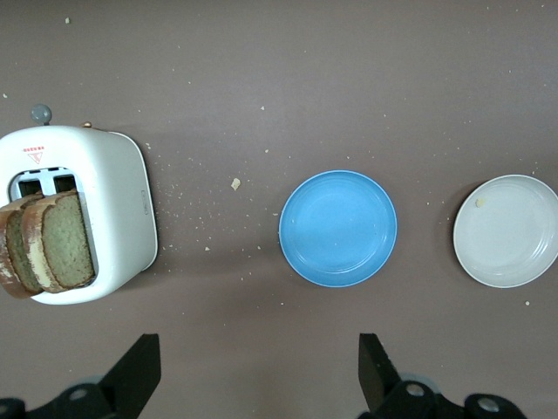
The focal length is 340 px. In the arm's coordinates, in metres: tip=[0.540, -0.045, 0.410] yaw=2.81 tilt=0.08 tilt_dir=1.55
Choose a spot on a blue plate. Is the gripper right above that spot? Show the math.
Blue plate: at (337, 224)
Spot straight below the gripper: (270, 210)
Error right in the picture ≈ 0.115 m
Error up in the picture ≈ -0.027 m
Picture right, in the arm's axes = (cos(yaw), sin(yaw)) = (cos(2.81), sin(2.81)) = (-0.946, 0.326)
Picture up, in the arm's axes = (-sin(yaw), cos(yaw)) = (-0.326, -0.946)
Move = error right · picture right + error up · picture up = 0.115 · (-0.946, 0.326) + (-0.027) · (-0.326, -0.946) = (-0.100, 0.063) m
Target = tip + move = (0.540, -0.045) + (-0.100, 0.063) = (0.440, 0.018) m
Distance to move = √((-0.100)² + 0.063²) = 0.118 m
Lined up (within 0.02 m)? 0.118 ≥ 0.02, so no
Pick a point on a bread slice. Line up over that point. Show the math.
Bread slice: at (55, 237)
Spot straight below the gripper: (270, 210)
Error right in the picture ≈ -0.228 m
Error up in the picture ≈ 0.007 m (as if seen from straight overhead; perspective puts the point's pixel below the landing spot)
Picture right, in the arm's axes = (cos(yaw), sin(yaw)) = (cos(2.81), sin(2.81)) = (-0.946, 0.326)
Picture up, in the arm's axes = (-sin(yaw), cos(yaw)) = (-0.326, -0.946)
Move = error right · picture right + error up · picture up = -0.228 · (-0.946, 0.326) + 0.007 · (-0.326, -0.946) = (0.213, -0.081) m
Target = tip + move = (0.540, -0.045) + (0.213, -0.081) = (0.753, -0.126) m
Distance to move = √(0.213² + (-0.081)²) = 0.228 m
Already lined up (within 0.02 m)? 0.228 ≥ 0.02, so no
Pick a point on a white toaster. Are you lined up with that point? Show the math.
White toaster: at (55, 159)
Spot straight below the gripper: (270, 210)
Error right in the picture ≈ -0.250 m
Error up in the picture ≈ 0.091 m
Picture right, in the arm's axes = (cos(yaw), sin(yaw)) = (cos(2.81), sin(2.81)) = (-0.946, 0.326)
Picture up, in the arm's axes = (-sin(yaw), cos(yaw)) = (-0.326, -0.946)
Move = error right · picture right + error up · picture up = -0.250 · (-0.946, 0.326) + 0.091 · (-0.326, -0.946) = (0.207, -0.168) m
Target = tip + move = (0.540, -0.045) + (0.207, -0.168) = (0.747, -0.213) m
Distance to move = √(0.207² + (-0.168)²) = 0.267 m
Lined up (within 0.02 m)? 0.267 ≥ 0.02, so no
